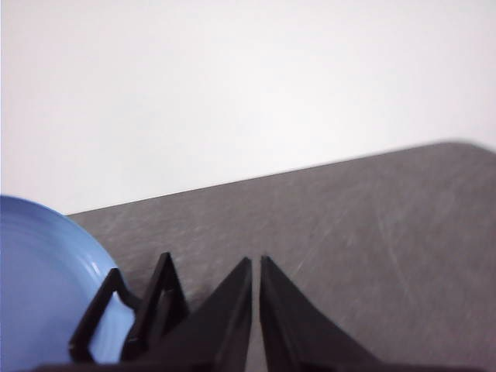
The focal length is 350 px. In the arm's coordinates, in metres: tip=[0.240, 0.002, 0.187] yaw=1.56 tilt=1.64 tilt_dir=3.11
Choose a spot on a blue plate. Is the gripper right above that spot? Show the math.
Blue plate: pixel (43, 287)
Where the gripper would land: below the image
Error right in the image ≈ -0.220 m
Error up in the image ≈ 0.170 m
Image right, in the arm's axes = (cos(yaw), sin(yaw)) = (cos(1.56), sin(1.56)) = (0.011, 1.000)
Image up, in the arm's axes = (-sin(yaw), cos(yaw)) = (-1.000, 0.011)
Move = error right × image right + error up × image up = -0.220 × (0.011, 1.000) + 0.170 × (-1.000, 0.011) = (-0.172, -0.218) m
Target = tip + move = (0.240, 0.002) + (-0.172, -0.218) = (0.068, -0.216) m
Length of the move = √((-0.172)² + (-0.218)²) = 0.278 m
Lined up (within 0.02 m)? 0.278 ≥ 0.02, so no
